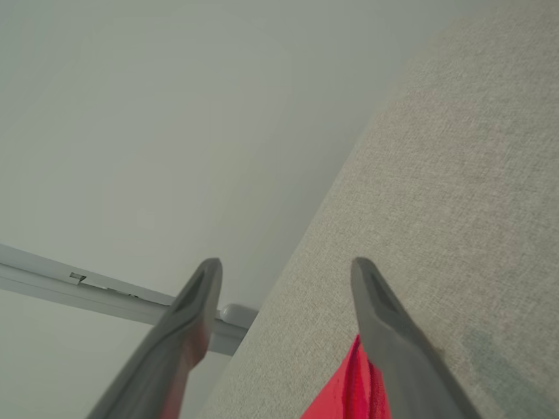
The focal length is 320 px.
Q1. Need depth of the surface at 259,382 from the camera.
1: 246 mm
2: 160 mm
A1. 1

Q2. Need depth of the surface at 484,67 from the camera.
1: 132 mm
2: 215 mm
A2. 2

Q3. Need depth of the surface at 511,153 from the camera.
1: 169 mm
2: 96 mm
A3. 1

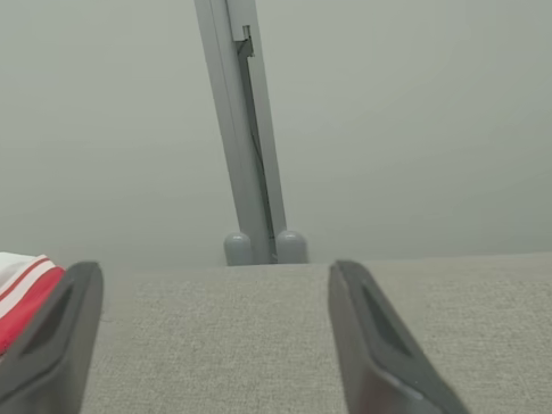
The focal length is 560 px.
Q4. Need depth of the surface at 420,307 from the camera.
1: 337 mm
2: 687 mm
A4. 1

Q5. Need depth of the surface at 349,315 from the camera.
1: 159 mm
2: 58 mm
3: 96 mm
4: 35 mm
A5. 3

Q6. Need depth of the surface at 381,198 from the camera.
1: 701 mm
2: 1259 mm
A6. 1

